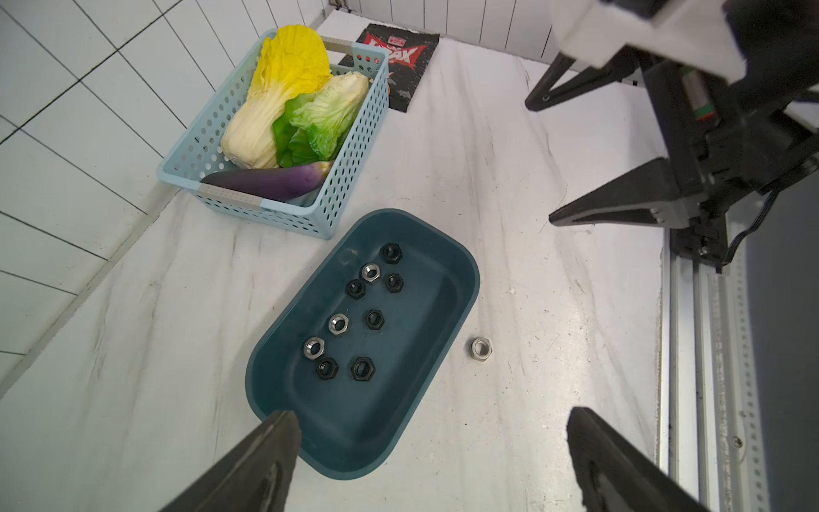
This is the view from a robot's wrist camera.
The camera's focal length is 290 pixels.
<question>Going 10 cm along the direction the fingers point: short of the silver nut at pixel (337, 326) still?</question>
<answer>yes</answer>
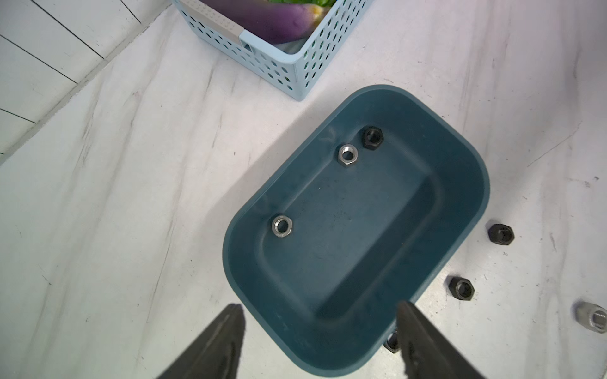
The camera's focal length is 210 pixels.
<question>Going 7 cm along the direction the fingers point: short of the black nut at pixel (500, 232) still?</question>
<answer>yes</answer>
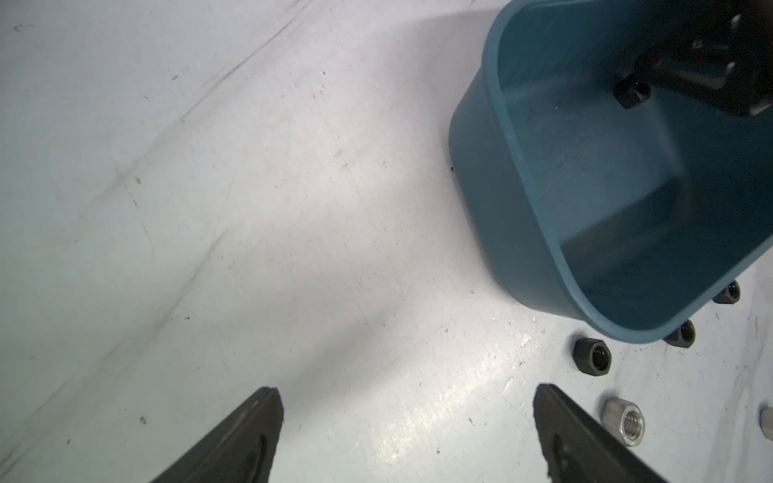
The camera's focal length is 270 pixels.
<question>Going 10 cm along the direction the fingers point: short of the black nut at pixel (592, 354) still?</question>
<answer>no</answer>
